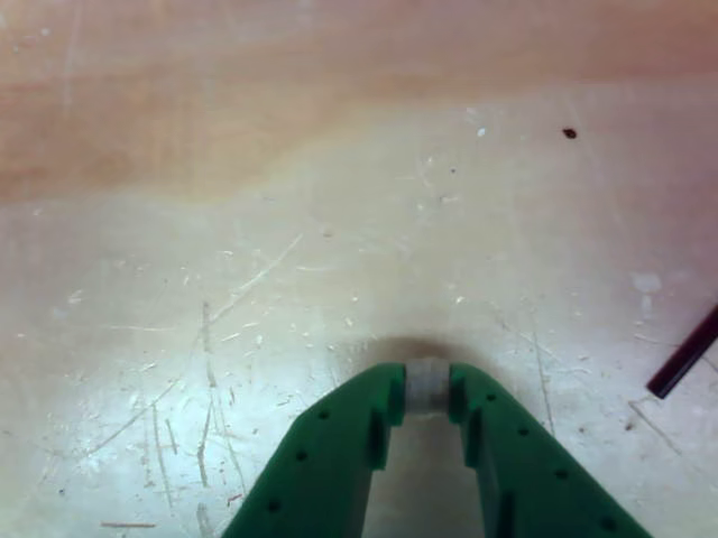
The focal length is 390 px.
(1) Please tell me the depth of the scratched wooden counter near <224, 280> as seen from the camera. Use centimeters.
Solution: ~14.5 cm
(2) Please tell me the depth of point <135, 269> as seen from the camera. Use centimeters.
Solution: ~14.7 cm
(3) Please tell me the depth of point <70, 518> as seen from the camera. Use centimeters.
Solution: ~14.5 cm
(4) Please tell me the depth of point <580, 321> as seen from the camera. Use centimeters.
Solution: ~13.8 cm
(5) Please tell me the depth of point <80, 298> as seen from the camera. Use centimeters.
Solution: ~14.7 cm
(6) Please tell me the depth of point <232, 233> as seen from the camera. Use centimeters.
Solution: ~14.6 cm
